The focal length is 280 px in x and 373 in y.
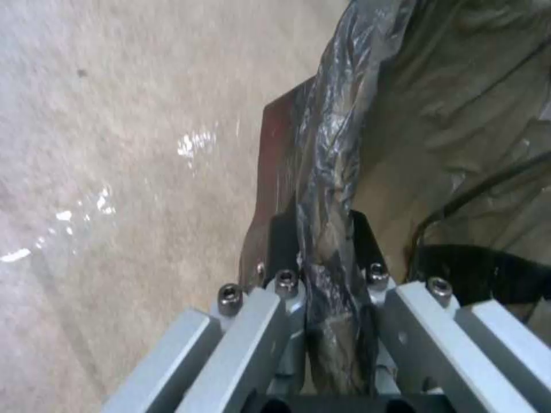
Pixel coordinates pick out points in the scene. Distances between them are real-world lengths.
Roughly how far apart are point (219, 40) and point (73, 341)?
0.38 meters

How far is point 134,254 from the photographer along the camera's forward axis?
0.32m

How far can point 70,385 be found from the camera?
0.876 feet

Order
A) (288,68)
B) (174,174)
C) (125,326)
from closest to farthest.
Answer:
(125,326) → (174,174) → (288,68)

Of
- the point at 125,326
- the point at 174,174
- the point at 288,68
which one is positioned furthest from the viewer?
the point at 288,68

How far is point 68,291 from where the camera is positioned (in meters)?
0.29

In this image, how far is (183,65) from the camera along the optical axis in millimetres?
428

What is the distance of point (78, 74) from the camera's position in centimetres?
36.6

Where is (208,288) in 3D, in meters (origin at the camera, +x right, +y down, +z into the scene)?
(-0.081, 0.070, 0.339)

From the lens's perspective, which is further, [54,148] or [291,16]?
[291,16]

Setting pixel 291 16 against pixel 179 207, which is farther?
pixel 291 16

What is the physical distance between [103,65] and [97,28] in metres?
0.05

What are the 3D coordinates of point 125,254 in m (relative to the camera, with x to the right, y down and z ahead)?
(-0.170, 0.037, 0.319)

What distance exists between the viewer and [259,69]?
0.48m

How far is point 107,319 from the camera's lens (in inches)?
11.56

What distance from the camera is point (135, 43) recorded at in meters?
0.41

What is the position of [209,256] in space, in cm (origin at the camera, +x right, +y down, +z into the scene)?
(-8.3, 4.3, 35.1)

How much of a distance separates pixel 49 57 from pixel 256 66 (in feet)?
0.94

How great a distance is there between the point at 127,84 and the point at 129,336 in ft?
0.83

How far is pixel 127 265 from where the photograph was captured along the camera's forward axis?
31.7cm

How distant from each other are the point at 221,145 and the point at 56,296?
0.23m

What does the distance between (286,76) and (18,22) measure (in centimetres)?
37.8
